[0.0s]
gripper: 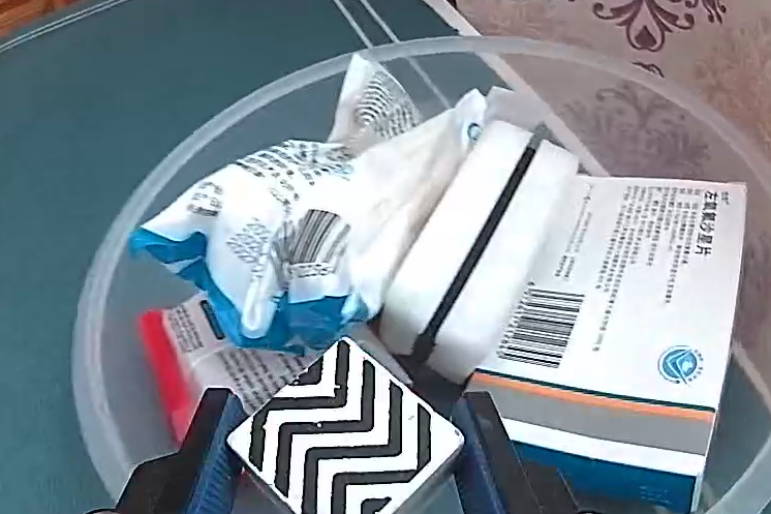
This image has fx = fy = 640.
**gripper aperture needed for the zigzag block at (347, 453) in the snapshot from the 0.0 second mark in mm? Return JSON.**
{"answer_mm": 29}

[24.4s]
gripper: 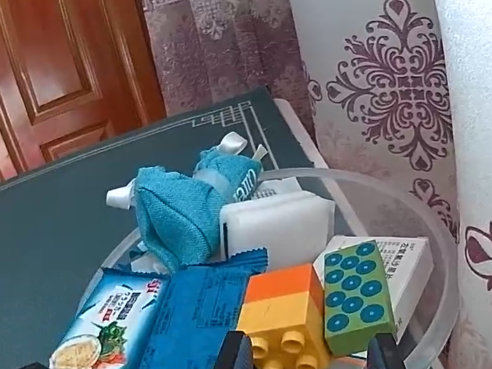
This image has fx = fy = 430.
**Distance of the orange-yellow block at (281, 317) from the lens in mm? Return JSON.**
{"answer_mm": 173}

